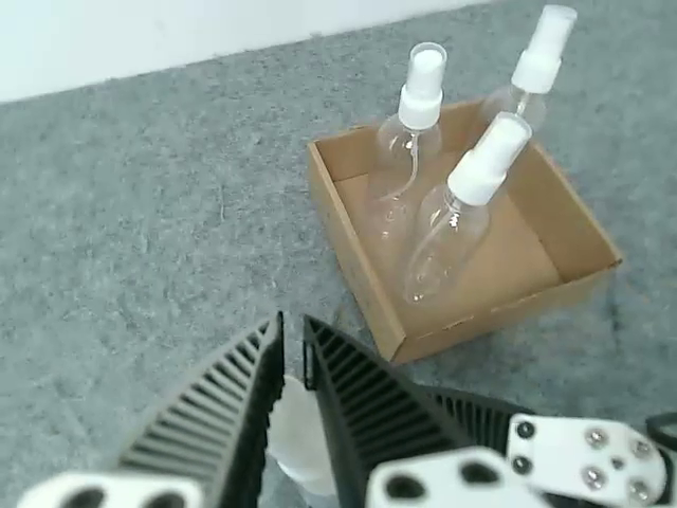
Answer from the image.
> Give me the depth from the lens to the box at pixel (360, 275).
0.314 m
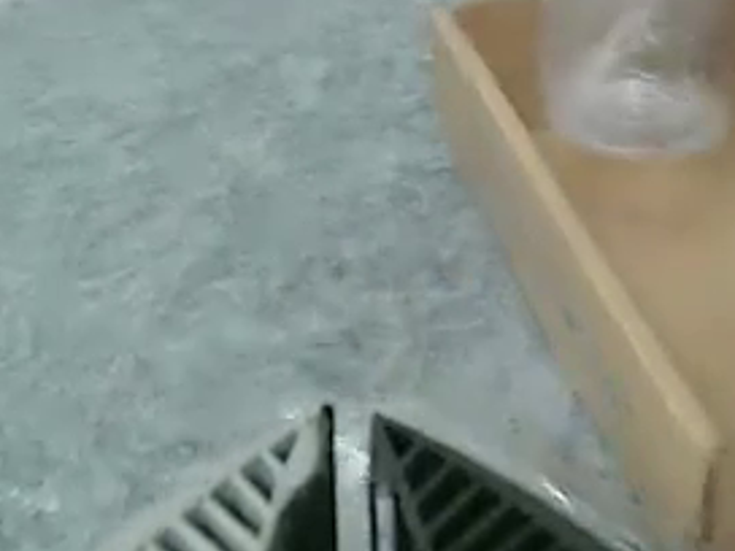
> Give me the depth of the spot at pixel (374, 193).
0.359 m
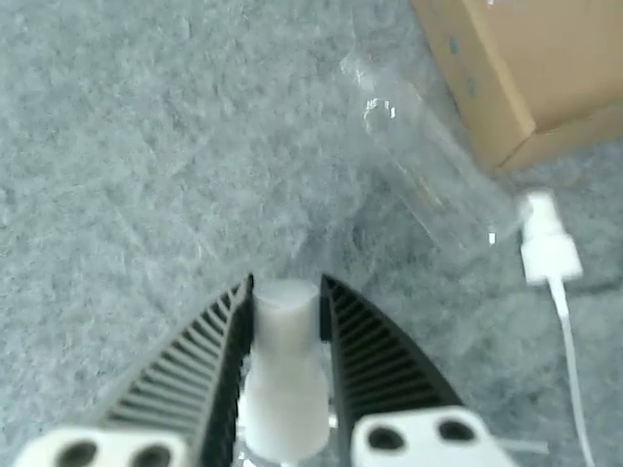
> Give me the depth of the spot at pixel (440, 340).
0.196 m
